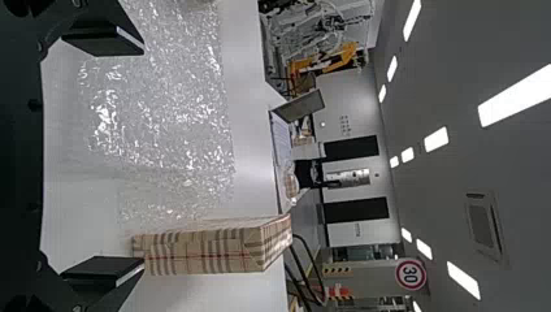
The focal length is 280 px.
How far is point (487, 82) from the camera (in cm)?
307.3
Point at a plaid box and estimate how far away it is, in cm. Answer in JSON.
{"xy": [226, 245], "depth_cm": 19.1}
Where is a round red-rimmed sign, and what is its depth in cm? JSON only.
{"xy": [410, 269], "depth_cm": 423.4}
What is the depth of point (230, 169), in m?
0.388
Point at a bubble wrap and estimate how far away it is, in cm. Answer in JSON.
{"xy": [159, 135], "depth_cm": 26.1}
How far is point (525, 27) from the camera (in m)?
2.499
